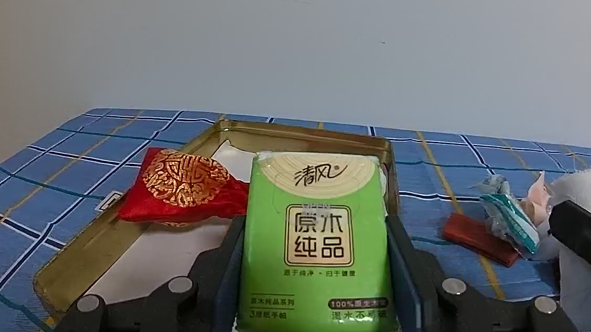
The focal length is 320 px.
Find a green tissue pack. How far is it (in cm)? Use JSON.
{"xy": [315, 272], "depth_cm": 9.5}
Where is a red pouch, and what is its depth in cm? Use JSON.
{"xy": [177, 186], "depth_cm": 21.4}
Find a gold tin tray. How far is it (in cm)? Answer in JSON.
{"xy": [99, 246], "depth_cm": 18.7}
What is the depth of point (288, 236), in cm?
10.1
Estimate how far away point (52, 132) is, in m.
0.422
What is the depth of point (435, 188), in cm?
32.0
